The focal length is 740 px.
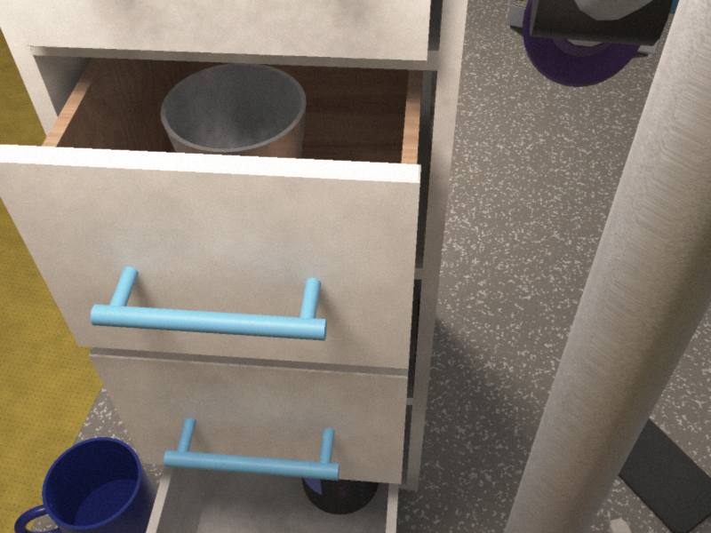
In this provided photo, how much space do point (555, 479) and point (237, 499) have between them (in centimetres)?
43.5

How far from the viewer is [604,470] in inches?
14.66

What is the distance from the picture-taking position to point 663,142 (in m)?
0.234

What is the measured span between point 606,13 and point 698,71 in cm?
17.7

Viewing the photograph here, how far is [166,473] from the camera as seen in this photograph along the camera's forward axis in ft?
2.080

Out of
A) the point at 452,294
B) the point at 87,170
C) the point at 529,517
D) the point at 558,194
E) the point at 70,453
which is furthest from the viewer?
the point at 558,194

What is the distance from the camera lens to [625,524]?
723 mm

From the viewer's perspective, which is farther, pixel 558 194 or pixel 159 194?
pixel 558 194

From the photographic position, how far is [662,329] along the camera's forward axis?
28.5 cm

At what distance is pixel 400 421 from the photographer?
1.652 ft

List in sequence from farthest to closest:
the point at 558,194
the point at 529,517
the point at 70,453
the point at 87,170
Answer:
the point at 558,194 → the point at 70,453 → the point at 529,517 → the point at 87,170

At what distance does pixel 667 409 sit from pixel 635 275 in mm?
617

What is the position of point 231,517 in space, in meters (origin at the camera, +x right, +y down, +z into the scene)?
(-0.122, 0.247, 0.733)

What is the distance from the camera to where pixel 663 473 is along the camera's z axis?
0.762m

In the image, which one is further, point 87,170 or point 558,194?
point 558,194

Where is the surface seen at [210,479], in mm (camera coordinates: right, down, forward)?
(-148, 217, 760)

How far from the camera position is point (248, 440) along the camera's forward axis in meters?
0.545

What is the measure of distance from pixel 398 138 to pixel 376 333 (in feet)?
0.709

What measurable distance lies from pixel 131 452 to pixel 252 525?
138 mm

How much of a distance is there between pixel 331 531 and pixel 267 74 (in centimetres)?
44.9

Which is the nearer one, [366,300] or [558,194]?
[366,300]

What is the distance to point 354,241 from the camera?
36.6 cm

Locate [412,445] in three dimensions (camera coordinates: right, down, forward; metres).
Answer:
(0.053, 0.166, 0.691)
